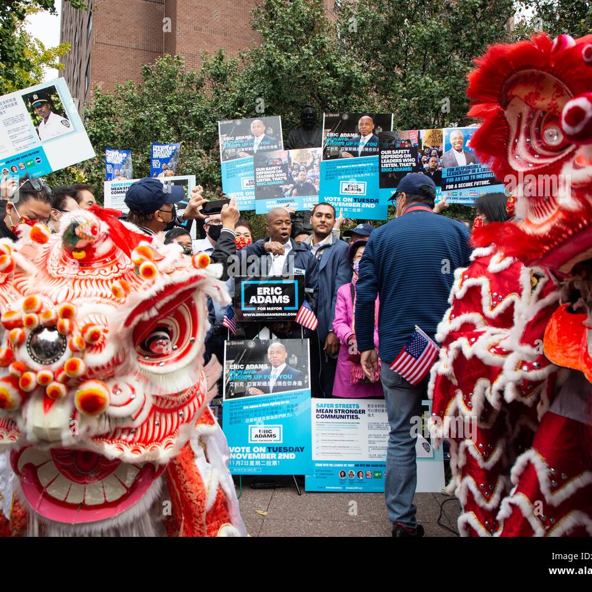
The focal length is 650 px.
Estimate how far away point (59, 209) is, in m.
4.64
